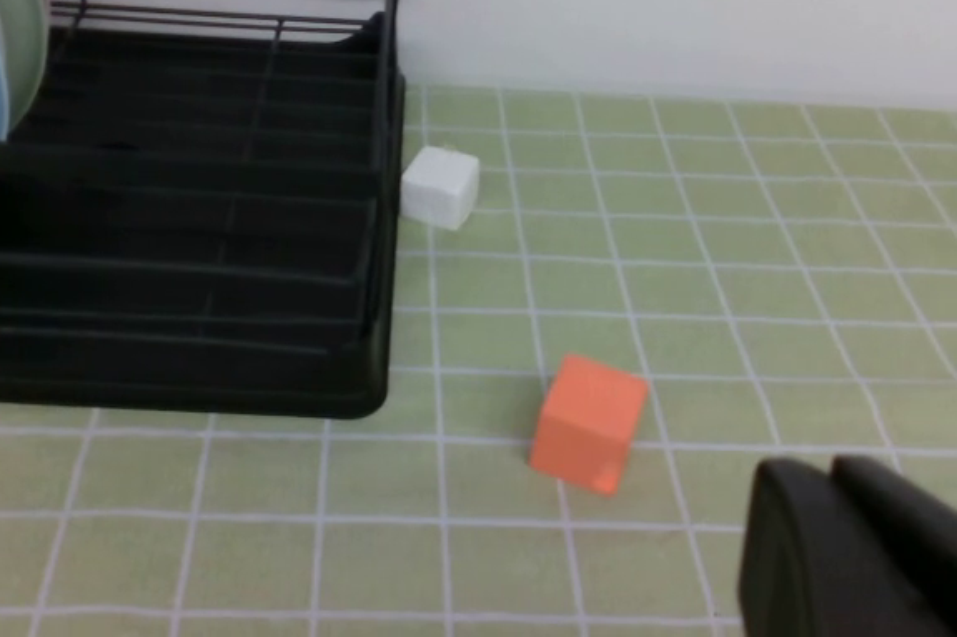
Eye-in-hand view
1. From the camera's view, would pushing the small white cube @ (440,187) on its right side make it slide toward the orange cube @ (590,423)?
No
2. After rotating the image a quarter turn to the right, would the orange cube @ (590,423) sit below or above the small white cube @ (440,187)?
Below
3. To crop the small white cube @ (440,187) out of the photo while keeping the orange cube @ (590,423), which edge should you trim from: top or bottom?
Top
